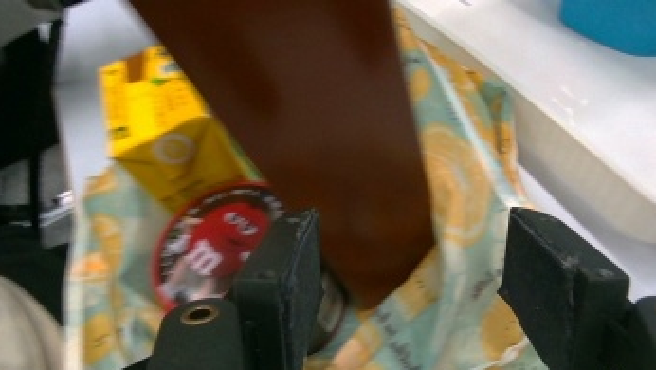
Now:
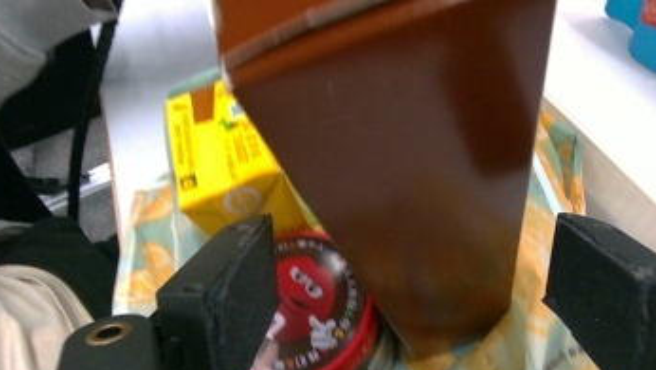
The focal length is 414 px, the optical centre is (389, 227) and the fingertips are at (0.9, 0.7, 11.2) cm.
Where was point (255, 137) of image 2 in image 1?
[184, 89]
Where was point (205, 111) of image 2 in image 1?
[136, 72]
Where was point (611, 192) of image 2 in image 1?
[541, 139]
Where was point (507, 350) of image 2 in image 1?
[437, 274]
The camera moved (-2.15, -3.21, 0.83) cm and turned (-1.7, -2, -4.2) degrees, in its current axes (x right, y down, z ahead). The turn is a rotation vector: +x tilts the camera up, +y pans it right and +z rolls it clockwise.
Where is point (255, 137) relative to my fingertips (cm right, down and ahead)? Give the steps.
Same point in image 1: (184, 89)
Lens distortion: small
With the camera's turn undone = (184, 89) rotated by (1.7, 2, 4.2) degrees = (211, 63)
Parallax in y = 63 - 137 = -74 px
Pixels from centre = 63 - 227 = -164 px
Depth = (focal length * move down - pixels from centre * move ahead) / parallax = (414 * (-3.21) - (-164) * 0.83) / (-74) = (-1328.94 - (-136.12)) / (-74) = -1192.82 / (-74) = 16.1 cm
Right of the camera = (x - centre x) * depth / focal length = (255 - 389) * 16.1 / 414 = -5.2 cm
Down from the camera = (y - centre y) * depth / focal length = (137 - 227) * 16.1 / 414 = -3.5 cm
Offset = (right, down, depth) - fingertips = (-5.2, -3.5, 16.1) - (0.9, 0.7, 11.2) = (-6.1, -4.2, 4.9) cm
Between the fingers? no
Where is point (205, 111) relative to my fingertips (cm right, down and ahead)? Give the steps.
Same point in image 1: (136, 72)
Lens distortion: small
With the camera's turn undone = (136, 72) rotated by (1.7, 2, 4.2) degrees = (165, 44)
Parallax in y = 44 - 111 = -67 px
Pixels from centre = 44 - 227 = -183 px
Depth = (focal length * move down - pixels from centre * move ahead) / parallax = (414 * (-3.21) - (-183) * 0.83) / (-67) = (-1328.94 - (-151.89)) / (-67) = -1177.05 / (-67) = 17.6 cm
Right of the camera = (x - centre x) * depth / focal length = (205 - 389) * 17.6 / 414 = -7.8 cm
Down from the camera = (y - centre y) * depth / focal length = (111 - 227) * 17.6 / 414 = -4.9 cm
Offset = (right, down, depth) - fingertips = (-7.8, -4.9, 17.6) - (0.9, 0.7, 11.2) = (-8.7, -5.6, 6.4) cm
Between the fingers? no
